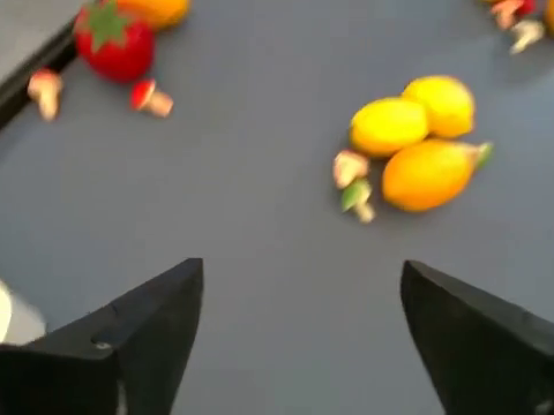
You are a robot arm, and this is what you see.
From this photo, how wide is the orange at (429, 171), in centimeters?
7.8

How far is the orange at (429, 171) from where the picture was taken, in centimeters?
30.5

